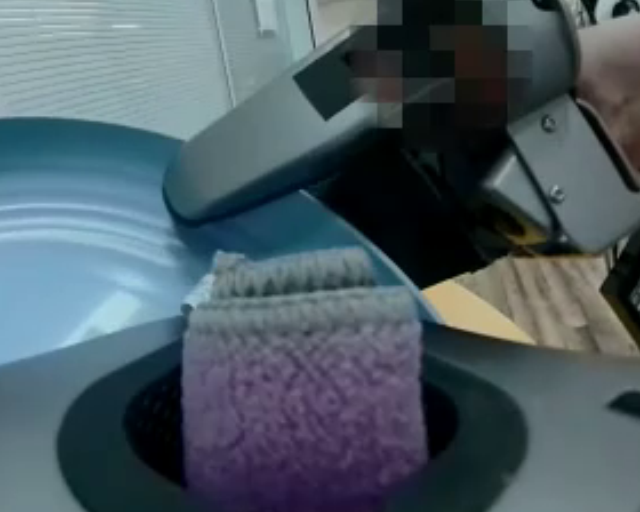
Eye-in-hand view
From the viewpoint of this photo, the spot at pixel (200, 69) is 4.0ft away.
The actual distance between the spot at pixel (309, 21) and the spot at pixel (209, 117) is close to 7.4ft.
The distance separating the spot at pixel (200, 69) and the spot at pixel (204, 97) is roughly 0.4ft.
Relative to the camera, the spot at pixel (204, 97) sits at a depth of 4.1ft.
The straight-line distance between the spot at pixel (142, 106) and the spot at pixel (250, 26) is 3.4ft.
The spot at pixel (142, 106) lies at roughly 3.1ft from the camera.
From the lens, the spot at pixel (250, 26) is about 5.2ft away.
